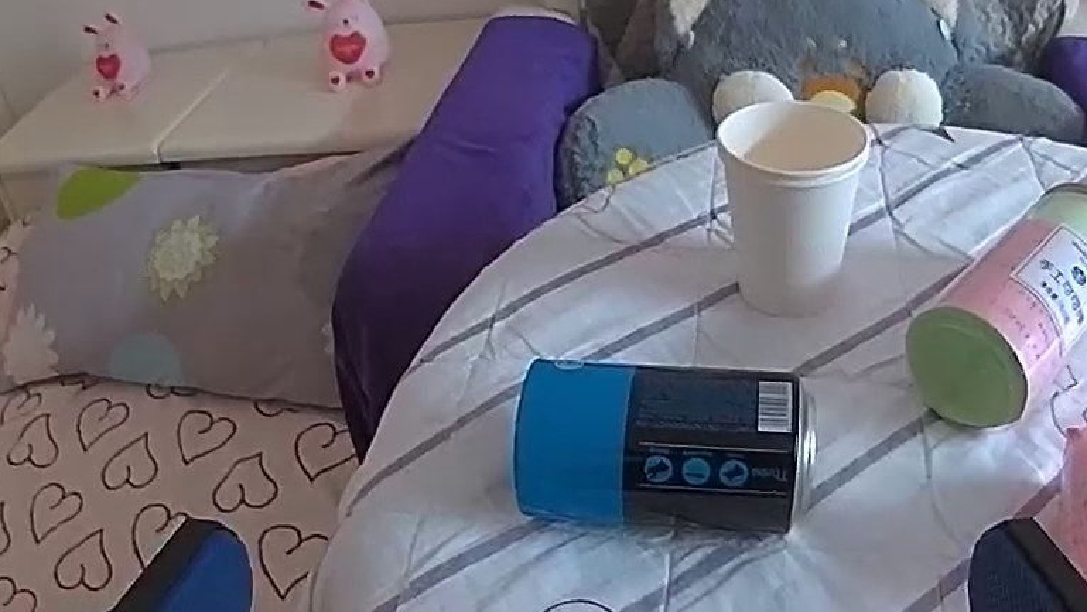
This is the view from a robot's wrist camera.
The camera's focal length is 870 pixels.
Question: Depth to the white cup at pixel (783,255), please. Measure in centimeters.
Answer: Its depth is about 41.1 cm.

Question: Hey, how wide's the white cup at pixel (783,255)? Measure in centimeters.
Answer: roughly 5.8 cm

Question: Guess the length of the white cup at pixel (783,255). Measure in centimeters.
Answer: I'd say 10.5 cm.

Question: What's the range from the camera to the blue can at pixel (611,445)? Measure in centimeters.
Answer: Depth: 31.6 cm.

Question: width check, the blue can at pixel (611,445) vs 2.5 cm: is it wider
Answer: yes

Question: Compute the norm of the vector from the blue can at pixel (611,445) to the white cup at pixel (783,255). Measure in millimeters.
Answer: approx 145 mm

